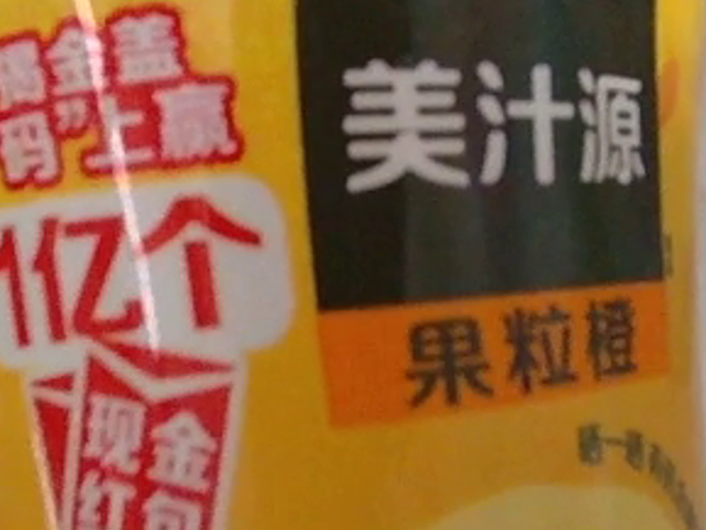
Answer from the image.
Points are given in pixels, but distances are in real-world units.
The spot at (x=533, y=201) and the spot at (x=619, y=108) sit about 1 cm from each other.
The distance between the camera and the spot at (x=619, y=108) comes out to 6 cm.
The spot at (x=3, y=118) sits 6 cm from the camera.
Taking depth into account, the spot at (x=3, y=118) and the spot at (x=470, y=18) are 3 cm apart.
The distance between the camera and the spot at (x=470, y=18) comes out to 6 cm.
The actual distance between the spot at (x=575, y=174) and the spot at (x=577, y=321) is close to 1 cm.
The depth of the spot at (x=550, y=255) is 6 cm.
